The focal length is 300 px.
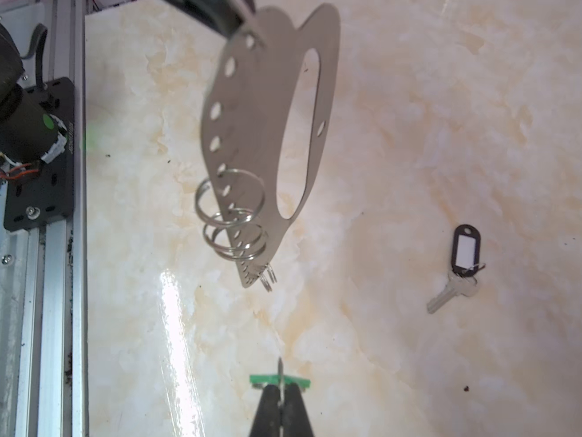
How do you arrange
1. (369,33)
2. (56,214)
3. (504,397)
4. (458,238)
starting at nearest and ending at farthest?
1. (504,397)
2. (458,238)
3. (56,214)
4. (369,33)

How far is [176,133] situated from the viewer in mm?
353

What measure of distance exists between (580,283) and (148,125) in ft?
1.50

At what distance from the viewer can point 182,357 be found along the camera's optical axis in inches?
9.93

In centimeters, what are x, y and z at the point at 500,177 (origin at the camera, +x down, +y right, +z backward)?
(-3.7, 20.5, -30.4)

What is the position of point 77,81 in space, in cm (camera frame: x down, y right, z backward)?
(-17.4, -29.1, -40.1)

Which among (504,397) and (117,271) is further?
(117,271)

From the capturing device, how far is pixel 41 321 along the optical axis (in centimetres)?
27.6

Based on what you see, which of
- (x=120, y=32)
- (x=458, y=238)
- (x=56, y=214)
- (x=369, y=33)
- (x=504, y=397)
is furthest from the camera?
(x=120, y=32)

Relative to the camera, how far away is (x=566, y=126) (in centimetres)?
32.4

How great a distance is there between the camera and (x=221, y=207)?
97 mm

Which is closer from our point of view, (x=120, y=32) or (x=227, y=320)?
(x=227, y=320)

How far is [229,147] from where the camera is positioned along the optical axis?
85 mm

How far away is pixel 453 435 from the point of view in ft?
0.72

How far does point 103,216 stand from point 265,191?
0.919 ft

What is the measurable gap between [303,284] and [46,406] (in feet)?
0.80

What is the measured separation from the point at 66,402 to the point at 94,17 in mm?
498

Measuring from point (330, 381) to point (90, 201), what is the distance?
0.30 m

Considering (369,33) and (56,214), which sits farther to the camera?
(369,33)

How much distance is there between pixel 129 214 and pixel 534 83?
0.47 m

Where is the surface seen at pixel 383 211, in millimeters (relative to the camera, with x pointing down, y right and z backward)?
(-6, 89, -297)

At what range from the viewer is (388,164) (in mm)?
318

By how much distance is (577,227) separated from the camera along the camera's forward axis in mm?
280
